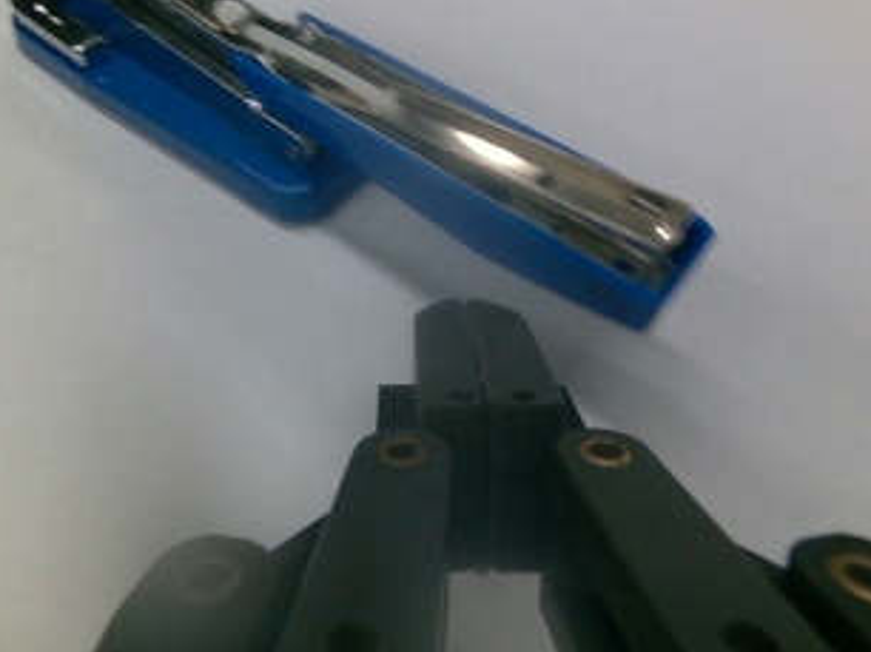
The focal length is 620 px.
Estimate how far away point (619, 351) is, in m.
0.142
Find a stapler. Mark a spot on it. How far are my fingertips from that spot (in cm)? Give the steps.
Where the fingertips would meet: pixel (457, 348), depth: about 11.2 cm
Stapler: pixel (377, 135), depth: about 13.4 cm
Forward = object depth - fingertip depth = 13.4 - 11.2 = 2.2 cm
Right of the fingertips: about -1.6 cm
Down from the fingertips: about -4.5 cm
Distance = sqrt(forward^2 + right^2 + down^2) = sqrt(2.2^2 + (-1.6)^2 + (-4.5)^2) = 5.3 cm
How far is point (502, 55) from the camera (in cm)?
20.0
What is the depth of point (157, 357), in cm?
14.1
